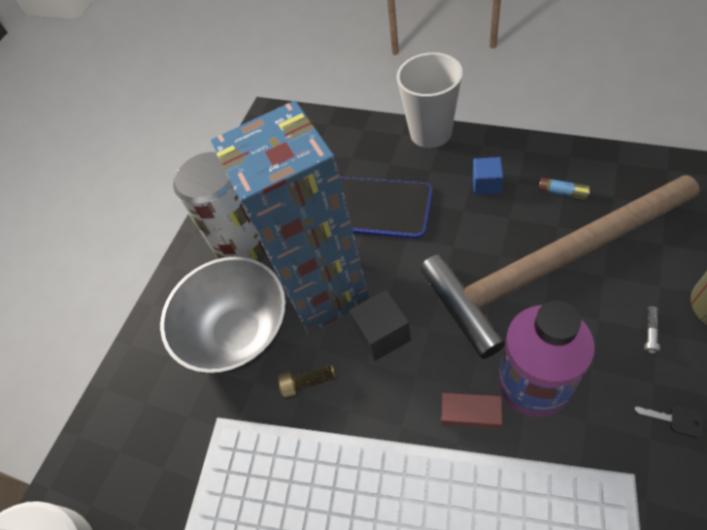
closer one? the box @ (296,211) / the bolt @ (652,332)
box
distance camera the cube @ (381,324)
Give it in inches. A rough figure will do. Just the number.
20
Compute the depth of point (407,98) in camera coordinates. Give it in inches. A rough figure will do. Just the number.
24
Point (322,127) and point (675,266): which is further from the camera?
point (322,127)
Find the distance between the cube @ (381,324) and point (407,98). Give it in inches. A rough figure will do. Just the number.
10
